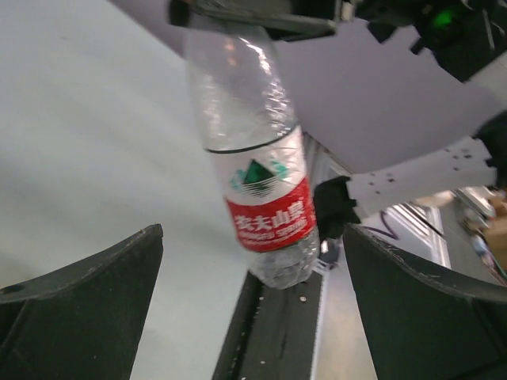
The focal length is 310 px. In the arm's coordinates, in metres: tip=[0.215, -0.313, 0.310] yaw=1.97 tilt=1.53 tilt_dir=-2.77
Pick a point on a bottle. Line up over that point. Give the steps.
Bottle: pixel (243, 108)
Spot straight below the gripper: (112, 340)
Offset right in the picture ≈ -0.011 m, ignoring height (the point only appears right of the landing spot because of the viewpoint)
Offset up in the picture ≈ 0.073 m
Picture right, in the arm's axes = (cos(yaw), sin(yaw)) = (cos(1.97), sin(1.97)) = (-0.389, 0.921)
Picture up, in the arm's axes = (-sin(yaw), cos(yaw)) = (-0.921, -0.389)
Move = offset right × picture right + offset up × picture up = -0.011 × (-0.389, 0.921) + 0.073 × (-0.921, -0.389) = (-0.063, -0.039) m
Target = tip + move = (0.215, -0.313) + (-0.063, -0.039) = (0.152, -0.352) m
Length of the move = √((-0.063)² + (-0.039)²) = 0.074 m
Lined up before moving (within 0.02 m)? 0.074 ≥ 0.02, so no
